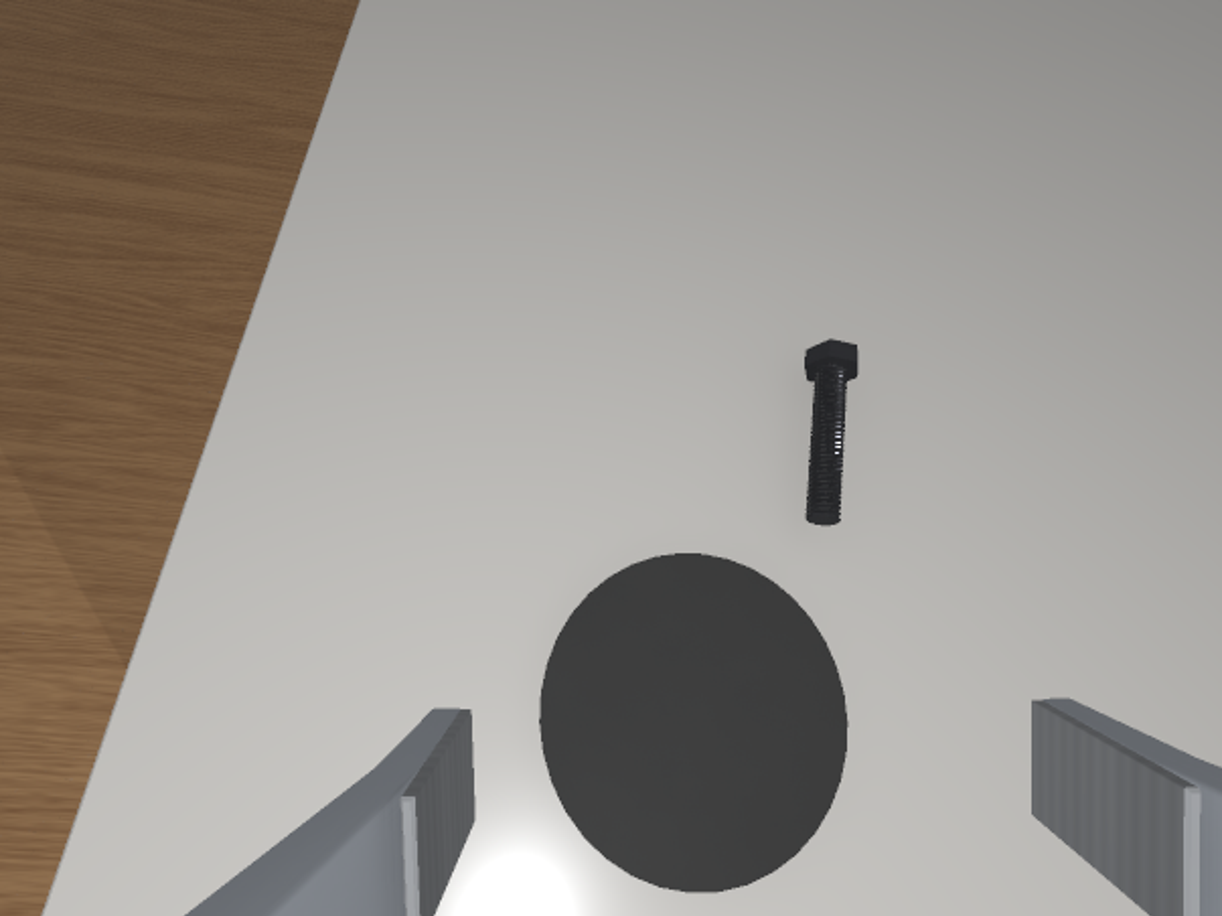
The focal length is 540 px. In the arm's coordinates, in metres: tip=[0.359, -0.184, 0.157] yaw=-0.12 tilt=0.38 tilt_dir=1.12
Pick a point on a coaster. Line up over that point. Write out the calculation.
Coaster: pixel (694, 722)
Going straight down, the gripper lands at: (677, 725)
Gap right in the image ≈ 0.005 m
Gap up in the image ≈ 0.001 m
Image right, in the arm's axes = (cos(yaw), sin(yaw)) = (cos(-0.12), sin(-0.12)) = (0.993, -0.120)
Image up, in the arm's axes = (-sin(yaw), cos(yaw)) = (0.120, 0.993)
Move = gap right * image right + gap up * image up = 0.005 * (0.993, -0.120) + 0.001 * (0.120, 0.993) = (0.005, 0.000) m
Goal = tip + move = (0.359, -0.184) + (0.005, 0.000) = (0.364, -0.184) m
Length of the move = sqrt(0.005^2 + 0.000^2) = 0.005 m
Lined up before moving (within 0.02 m)? 0.005 < 0.02, so yes
